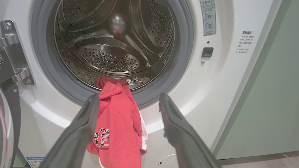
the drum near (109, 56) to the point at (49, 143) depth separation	28.1 centimetres.
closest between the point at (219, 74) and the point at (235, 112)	The point at (219, 74).
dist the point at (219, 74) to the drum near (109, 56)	48.9 centimetres.
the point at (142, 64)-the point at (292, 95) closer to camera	The point at (292, 95).
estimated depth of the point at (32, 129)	38.1 centimetres.
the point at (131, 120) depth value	39.3 centimetres.
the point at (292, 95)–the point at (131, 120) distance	45.3 centimetres.
